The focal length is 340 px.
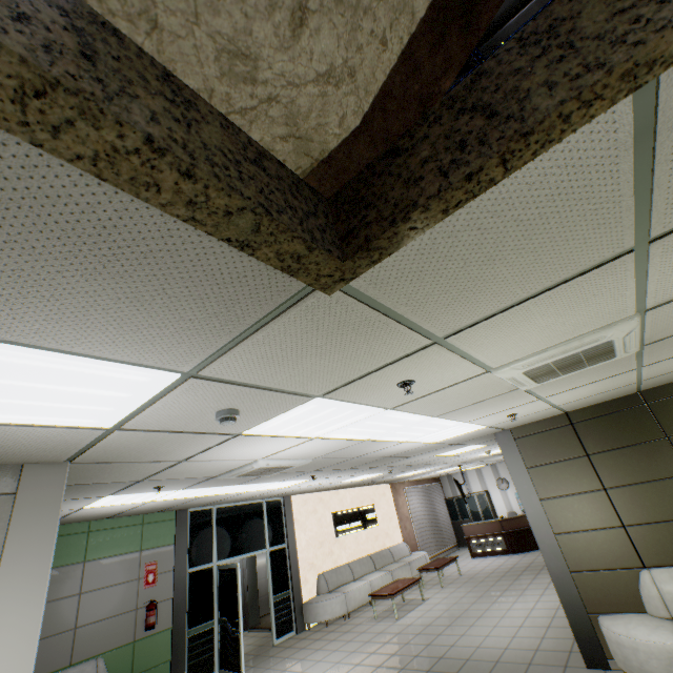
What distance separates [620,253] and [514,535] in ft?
48.7

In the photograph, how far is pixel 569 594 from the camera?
5.01 metres

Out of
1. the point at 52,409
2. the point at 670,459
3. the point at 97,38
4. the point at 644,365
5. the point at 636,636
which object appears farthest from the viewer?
the point at 670,459

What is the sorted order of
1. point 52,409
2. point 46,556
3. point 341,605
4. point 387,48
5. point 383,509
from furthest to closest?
point 383,509, point 341,605, point 46,556, point 52,409, point 387,48

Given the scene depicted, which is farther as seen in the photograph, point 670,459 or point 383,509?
point 383,509

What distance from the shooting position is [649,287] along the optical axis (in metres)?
1.89

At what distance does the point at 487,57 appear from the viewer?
1249 millimetres

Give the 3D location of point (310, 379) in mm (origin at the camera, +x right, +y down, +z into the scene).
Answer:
(-166, 274, 2162)

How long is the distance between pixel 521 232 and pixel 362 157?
0.66 m

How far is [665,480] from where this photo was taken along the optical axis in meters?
4.69

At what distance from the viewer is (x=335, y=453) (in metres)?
4.98

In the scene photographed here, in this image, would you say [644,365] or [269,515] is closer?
[644,365]

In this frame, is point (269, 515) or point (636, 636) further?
point (269, 515)

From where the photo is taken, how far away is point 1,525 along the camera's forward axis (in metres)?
2.41

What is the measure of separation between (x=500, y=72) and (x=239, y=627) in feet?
31.2

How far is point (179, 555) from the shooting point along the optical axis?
297 inches

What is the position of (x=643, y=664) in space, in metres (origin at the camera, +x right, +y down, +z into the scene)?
(3.57, 3.82, 3.92)

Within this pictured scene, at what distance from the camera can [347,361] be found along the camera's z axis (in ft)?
6.62

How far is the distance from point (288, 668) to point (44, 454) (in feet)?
23.9

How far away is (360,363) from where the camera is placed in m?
2.08

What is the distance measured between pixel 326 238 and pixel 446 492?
19878 millimetres

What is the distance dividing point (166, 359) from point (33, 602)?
7.55 ft

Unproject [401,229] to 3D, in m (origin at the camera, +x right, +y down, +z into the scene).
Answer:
(0.19, -0.32, 1.00)
